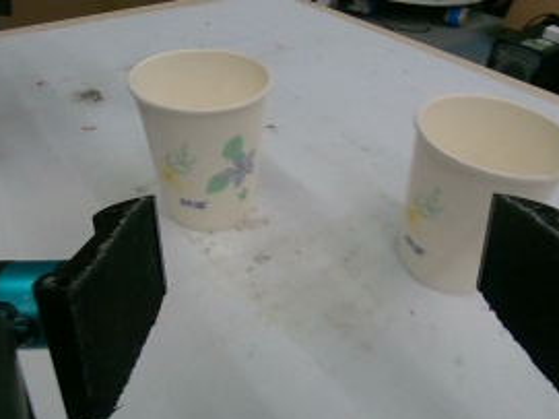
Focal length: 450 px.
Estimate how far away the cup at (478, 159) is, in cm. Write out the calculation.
Physical size ≈ 9.5 cm
Edges: (398, 255), (523, 107)
Apparent size = sqrt((523 - 398)^2 + (255 - 107)^2) = 194 px
Depth = focal length * physical size / apparent size = 450 * 9.5 / 194 = 22.0 cm
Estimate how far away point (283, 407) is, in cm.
18.5
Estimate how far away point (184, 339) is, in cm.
20.5
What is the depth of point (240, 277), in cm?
23.5
